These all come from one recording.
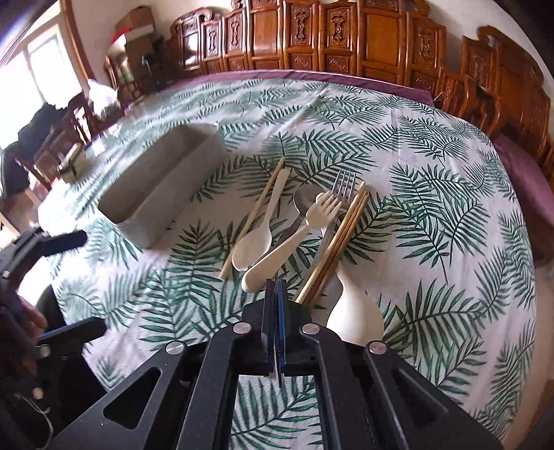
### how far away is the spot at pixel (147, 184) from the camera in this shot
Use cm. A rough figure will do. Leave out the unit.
31

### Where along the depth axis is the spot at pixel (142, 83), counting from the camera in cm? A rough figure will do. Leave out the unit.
119

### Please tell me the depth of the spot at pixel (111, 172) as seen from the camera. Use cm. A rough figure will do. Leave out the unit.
38

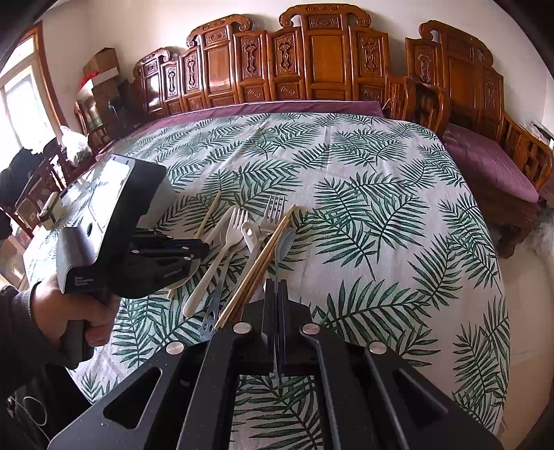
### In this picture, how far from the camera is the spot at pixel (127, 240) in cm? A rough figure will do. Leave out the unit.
13

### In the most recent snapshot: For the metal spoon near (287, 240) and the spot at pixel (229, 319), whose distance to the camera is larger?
metal spoon near (287, 240)

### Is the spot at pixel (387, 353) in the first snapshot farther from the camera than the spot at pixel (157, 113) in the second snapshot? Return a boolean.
False

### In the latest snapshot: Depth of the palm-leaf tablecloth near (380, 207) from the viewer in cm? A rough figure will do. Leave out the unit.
28

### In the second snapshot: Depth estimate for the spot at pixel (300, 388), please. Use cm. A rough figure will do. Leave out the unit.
15

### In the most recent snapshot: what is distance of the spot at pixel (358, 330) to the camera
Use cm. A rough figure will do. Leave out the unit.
18

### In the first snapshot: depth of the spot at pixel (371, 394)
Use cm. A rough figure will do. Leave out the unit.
5

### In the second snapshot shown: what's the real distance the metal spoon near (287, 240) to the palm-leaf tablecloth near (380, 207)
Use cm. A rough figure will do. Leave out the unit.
14

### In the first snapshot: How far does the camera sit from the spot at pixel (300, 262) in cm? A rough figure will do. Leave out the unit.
21

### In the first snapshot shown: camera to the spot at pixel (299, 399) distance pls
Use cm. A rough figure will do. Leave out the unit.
13

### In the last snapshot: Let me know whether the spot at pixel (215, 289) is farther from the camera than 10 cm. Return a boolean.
True

